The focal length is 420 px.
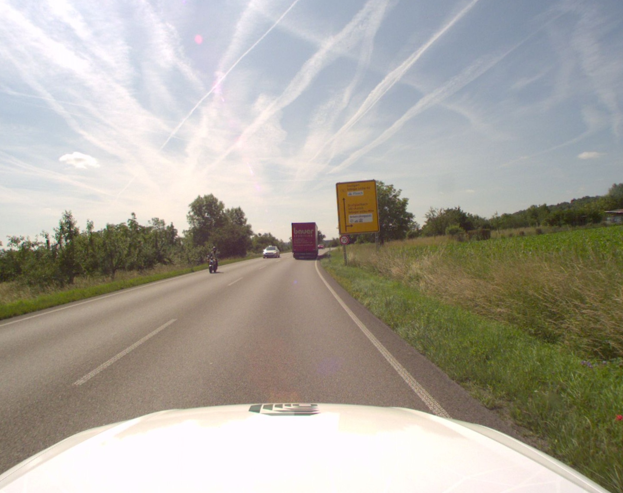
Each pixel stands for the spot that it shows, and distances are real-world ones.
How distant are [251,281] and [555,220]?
2365 inches

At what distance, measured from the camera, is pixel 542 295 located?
7.07 metres

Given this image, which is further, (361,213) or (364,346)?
(361,213)

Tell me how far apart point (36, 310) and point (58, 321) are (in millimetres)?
2647

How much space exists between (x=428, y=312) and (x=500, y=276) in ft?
4.70

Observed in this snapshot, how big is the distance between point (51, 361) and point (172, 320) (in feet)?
10.5

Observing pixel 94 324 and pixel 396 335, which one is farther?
pixel 94 324

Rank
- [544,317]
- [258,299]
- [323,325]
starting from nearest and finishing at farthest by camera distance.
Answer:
[544,317], [323,325], [258,299]

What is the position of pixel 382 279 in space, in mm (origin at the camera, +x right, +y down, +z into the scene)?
(2722, 1266, 17040)

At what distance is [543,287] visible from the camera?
731 cm

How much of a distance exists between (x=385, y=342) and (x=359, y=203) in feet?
67.7

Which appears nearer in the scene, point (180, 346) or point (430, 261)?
point (180, 346)

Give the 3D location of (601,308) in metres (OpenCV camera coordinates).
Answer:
(3.73, 0.79, 5.82)

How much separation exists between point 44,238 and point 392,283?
67.0 feet

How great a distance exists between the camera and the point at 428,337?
636 cm

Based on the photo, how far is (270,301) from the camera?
11.6 meters

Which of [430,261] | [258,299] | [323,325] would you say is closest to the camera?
[323,325]

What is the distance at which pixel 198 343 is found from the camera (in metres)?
6.51

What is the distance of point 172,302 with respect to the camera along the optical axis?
37.8 feet

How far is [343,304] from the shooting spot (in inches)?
431

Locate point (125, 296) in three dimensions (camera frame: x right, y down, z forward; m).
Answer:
(-6.20, 1.64, 13.44)

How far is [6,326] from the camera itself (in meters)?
8.24

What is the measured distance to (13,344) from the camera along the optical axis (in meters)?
6.54
